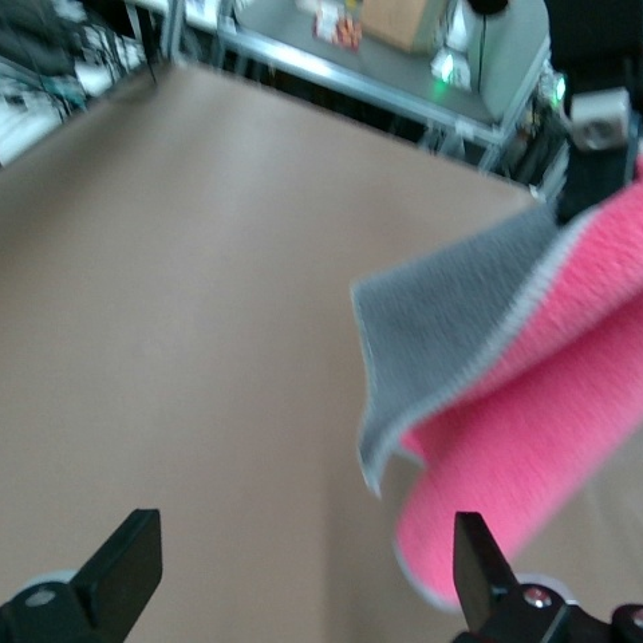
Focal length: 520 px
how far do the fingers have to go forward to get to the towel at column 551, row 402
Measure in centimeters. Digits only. 9
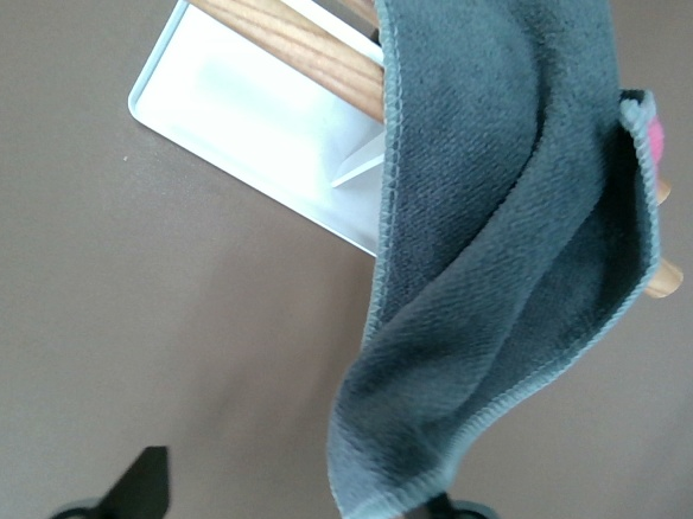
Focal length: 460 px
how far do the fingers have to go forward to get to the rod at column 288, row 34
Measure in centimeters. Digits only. 3
